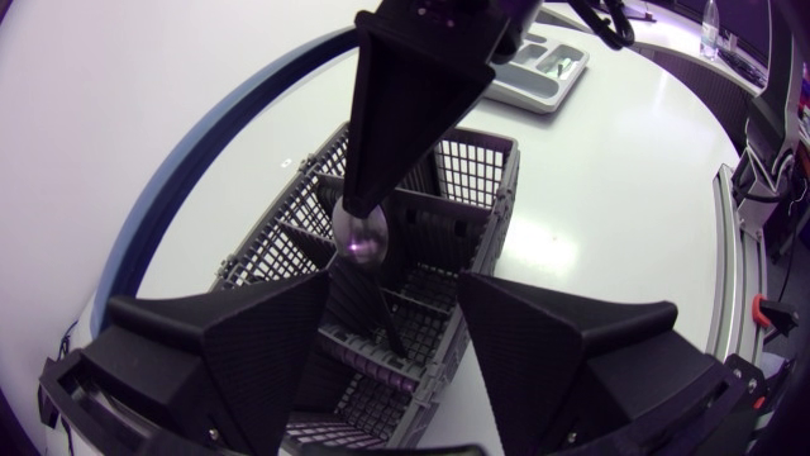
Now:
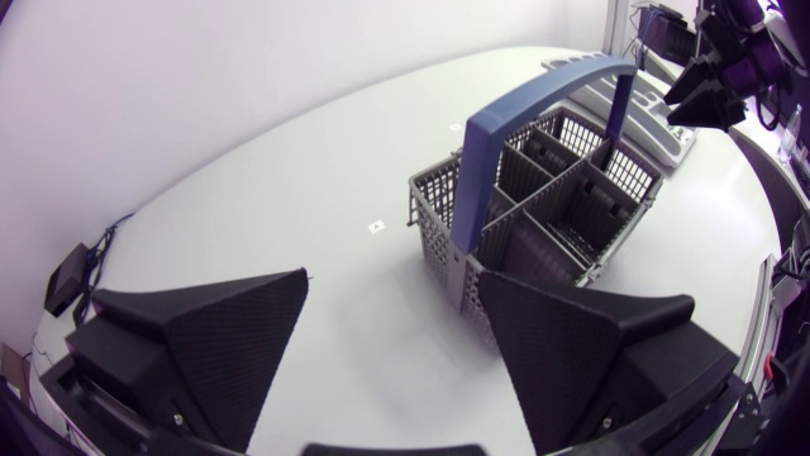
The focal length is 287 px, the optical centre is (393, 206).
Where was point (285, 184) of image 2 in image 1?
[159, 268]
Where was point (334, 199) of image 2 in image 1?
[188, 274]
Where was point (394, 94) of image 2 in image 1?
[242, 146]
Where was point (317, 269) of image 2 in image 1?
hidden
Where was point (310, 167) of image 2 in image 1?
[174, 247]
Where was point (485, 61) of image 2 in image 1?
[333, 76]
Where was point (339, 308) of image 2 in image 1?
hidden
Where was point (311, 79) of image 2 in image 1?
hidden
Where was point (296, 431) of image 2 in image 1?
out of view
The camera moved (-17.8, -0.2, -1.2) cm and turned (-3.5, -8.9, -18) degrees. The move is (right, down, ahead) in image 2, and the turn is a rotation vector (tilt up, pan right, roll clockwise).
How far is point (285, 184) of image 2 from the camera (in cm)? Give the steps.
Same point in image 1: (159, 268)
Lens distortion: too large to triangulate
Depth: about 43.8 cm
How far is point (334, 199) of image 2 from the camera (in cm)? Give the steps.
Same point in image 1: (188, 274)
Lens distortion: too large to triangulate
Depth: about 39.8 cm
